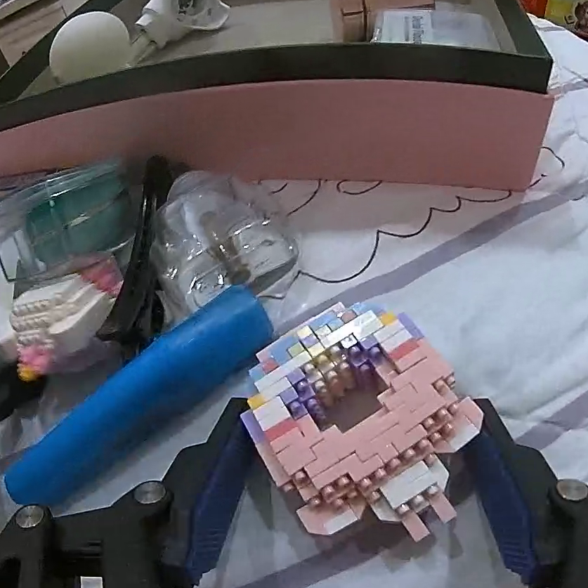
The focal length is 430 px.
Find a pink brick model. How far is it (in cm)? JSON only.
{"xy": [371, 381], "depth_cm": 11.4}
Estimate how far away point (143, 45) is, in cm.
23.9
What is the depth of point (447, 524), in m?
0.100
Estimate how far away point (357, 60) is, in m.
0.124
